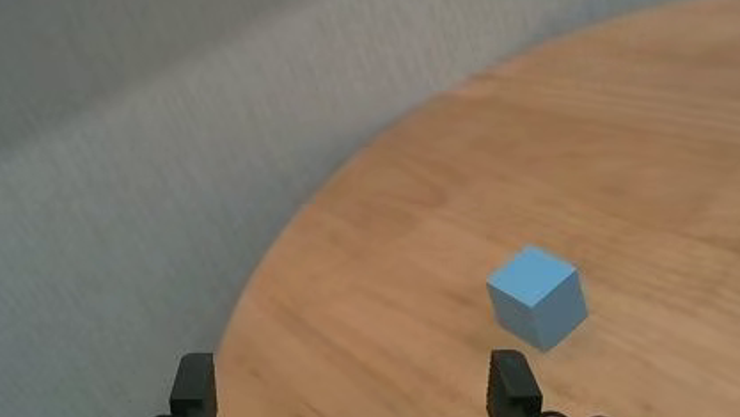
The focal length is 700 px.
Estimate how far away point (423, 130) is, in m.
0.528
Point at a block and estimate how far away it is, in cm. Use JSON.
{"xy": [535, 291], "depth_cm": 31.1}
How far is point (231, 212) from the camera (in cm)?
54.0
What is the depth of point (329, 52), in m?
0.520
